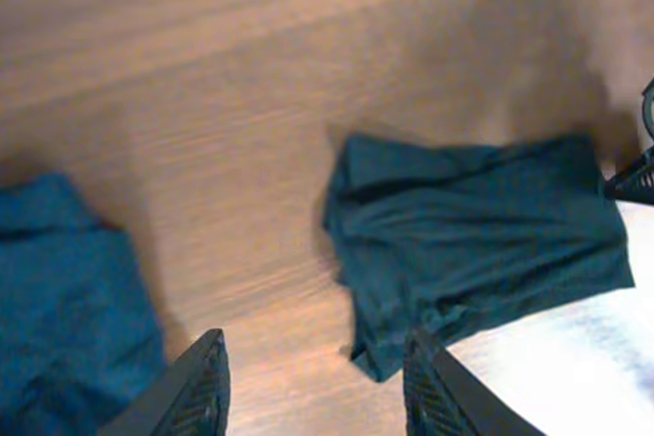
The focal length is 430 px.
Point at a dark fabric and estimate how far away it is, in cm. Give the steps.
Position in the image: (479, 237)
Edges: (342, 268), (598, 171)
Apparent size = √((598 − 342)² + (268 − 171)²) = 274 px
True size ≈ 28.0 cm
Depth = focal length × true size ÷ apparent size = 430 × 28.0 ÷ 274 = 43.9 cm
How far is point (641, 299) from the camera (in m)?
0.433
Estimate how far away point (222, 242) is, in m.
0.442
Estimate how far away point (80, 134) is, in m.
0.451
